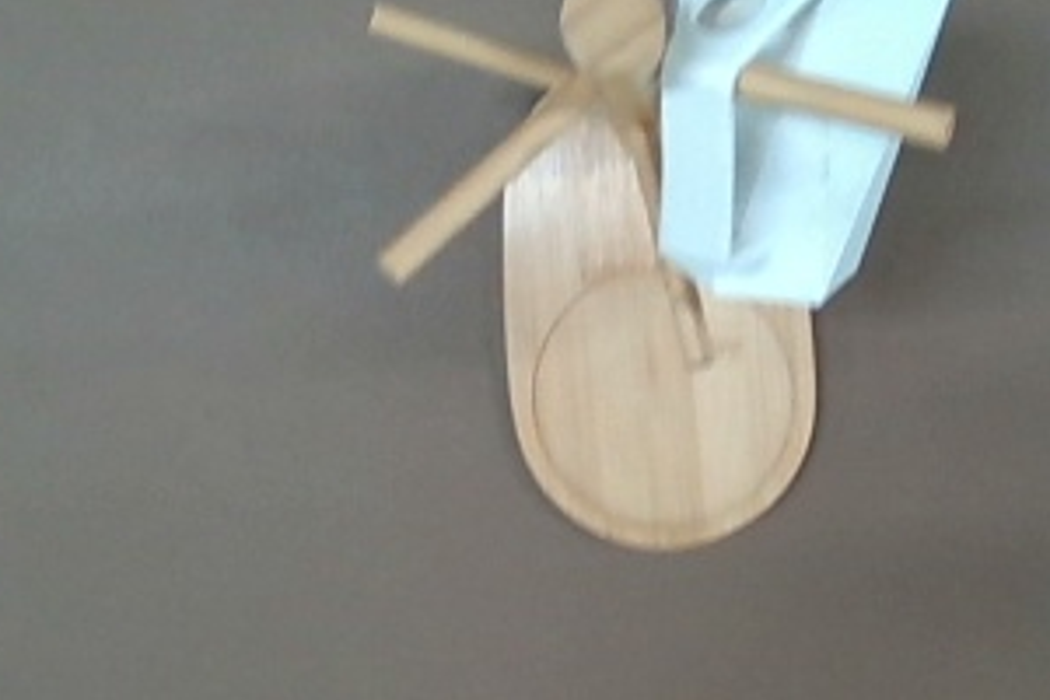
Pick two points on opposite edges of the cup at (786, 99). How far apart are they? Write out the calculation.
Real span ≈ 6.4 cm
Opposite edges: (662, 89), (917, 110)
Span in the image = √((917 - 662)² + (110 - 89)²) = 256 px
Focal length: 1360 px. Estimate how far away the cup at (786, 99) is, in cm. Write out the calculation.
Depth = focal length × real span / span in the image = 1360 × 6.4 / 256 = 34.0 cm
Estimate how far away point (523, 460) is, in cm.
62.9
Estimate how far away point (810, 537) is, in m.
0.634
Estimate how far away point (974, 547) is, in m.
0.635
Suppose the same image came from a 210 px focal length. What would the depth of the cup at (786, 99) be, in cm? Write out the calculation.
Depth = focal length × real span / span in the image = 210 × 6.4 / 256 = 5.2 cm
